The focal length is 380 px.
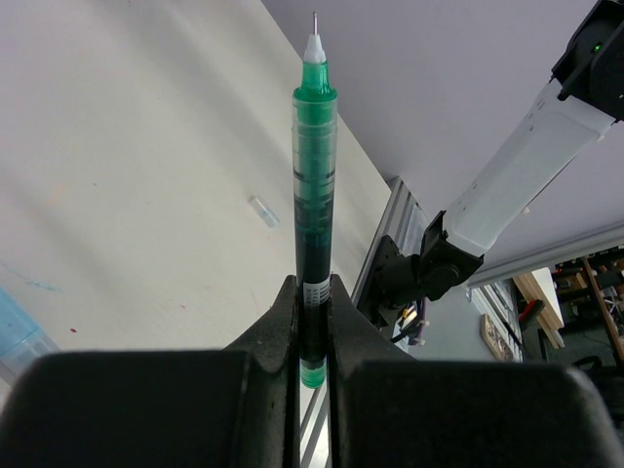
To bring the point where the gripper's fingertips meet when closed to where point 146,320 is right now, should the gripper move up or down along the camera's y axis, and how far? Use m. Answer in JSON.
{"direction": "down", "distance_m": 0.045}

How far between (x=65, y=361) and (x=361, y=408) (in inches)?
1.23

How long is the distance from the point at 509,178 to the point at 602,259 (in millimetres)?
4534

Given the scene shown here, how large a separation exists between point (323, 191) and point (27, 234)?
0.816 ft

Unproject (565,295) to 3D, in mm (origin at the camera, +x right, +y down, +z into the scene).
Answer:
(2582, 628, 3950)

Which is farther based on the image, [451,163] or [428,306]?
[451,163]

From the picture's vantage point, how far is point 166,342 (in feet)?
0.960

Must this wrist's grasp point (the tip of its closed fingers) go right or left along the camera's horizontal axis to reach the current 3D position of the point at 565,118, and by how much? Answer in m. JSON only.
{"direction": "right", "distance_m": 0.225}

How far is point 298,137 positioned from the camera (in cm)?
8.3

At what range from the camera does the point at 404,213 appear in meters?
0.741

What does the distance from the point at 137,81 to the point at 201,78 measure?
89 mm

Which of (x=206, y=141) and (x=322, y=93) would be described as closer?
(x=322, y=93)

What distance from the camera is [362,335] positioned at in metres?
0.092

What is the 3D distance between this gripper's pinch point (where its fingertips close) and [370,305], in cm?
37.6

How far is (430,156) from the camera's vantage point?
749 mm

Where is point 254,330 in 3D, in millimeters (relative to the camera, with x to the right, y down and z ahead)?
(-16, 24, 96)

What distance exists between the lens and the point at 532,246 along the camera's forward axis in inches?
31.05

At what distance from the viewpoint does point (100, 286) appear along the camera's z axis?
0.271 m

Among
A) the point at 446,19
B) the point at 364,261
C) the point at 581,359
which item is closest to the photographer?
the point at 364,261

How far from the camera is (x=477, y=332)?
806mm

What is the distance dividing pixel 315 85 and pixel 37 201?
0.872 ft

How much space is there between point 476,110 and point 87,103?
0.606m

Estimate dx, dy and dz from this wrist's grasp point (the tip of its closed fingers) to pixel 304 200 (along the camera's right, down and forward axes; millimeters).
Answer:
(-1, -27, -58)

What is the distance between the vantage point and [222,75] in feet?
1.545

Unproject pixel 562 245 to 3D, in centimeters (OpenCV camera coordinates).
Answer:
(48.9, 1.9, 75.8)

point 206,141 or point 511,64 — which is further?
point 511,64

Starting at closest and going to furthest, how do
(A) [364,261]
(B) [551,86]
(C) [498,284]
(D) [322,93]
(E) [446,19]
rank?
1. (D) [322,93]
2. (B) [551,86]
3. (A) [364,261]
4. (E) [446,19]
5. (C) [498,284]
